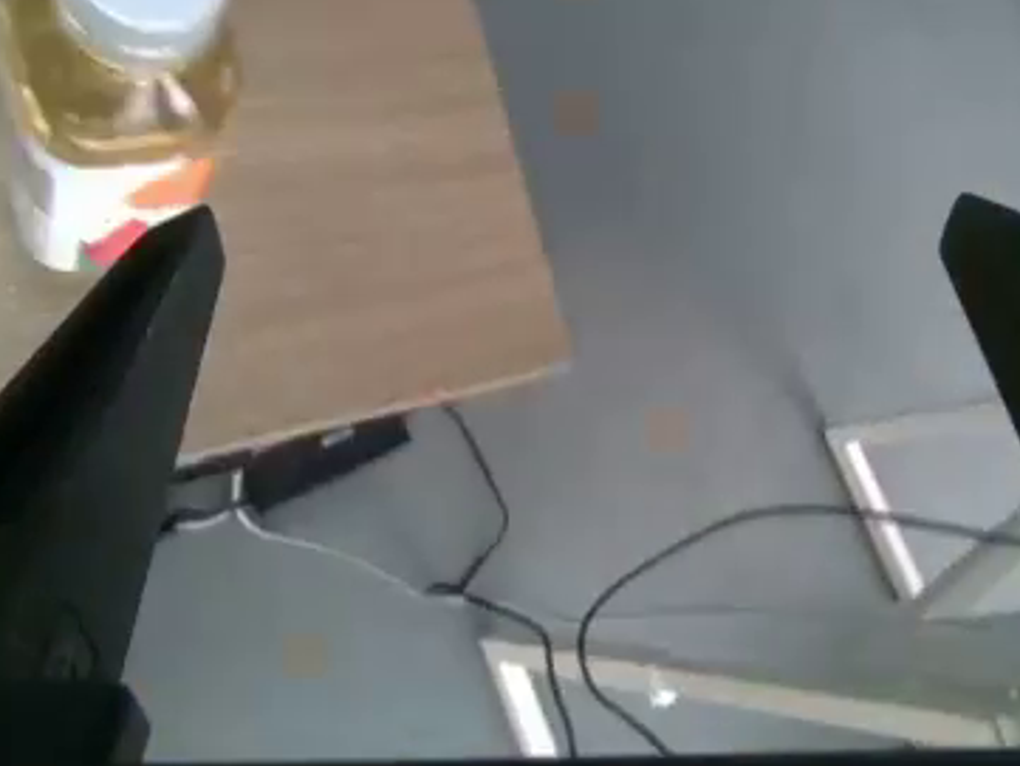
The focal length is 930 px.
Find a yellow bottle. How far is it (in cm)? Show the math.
Position in the image: (114, 86)
Opposite edges: (5, 88), (236, 71)
Size in pixels = √((236 - 5)² + (88 - 71)²) = 232 px
Real size ≈ 6.1 cm
Depth = focal length × real size / size in pixels = 930 × 6.1 / 232 = 24.5 cm
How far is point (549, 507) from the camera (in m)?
1.264
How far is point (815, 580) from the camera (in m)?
1.474
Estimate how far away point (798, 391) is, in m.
1.551
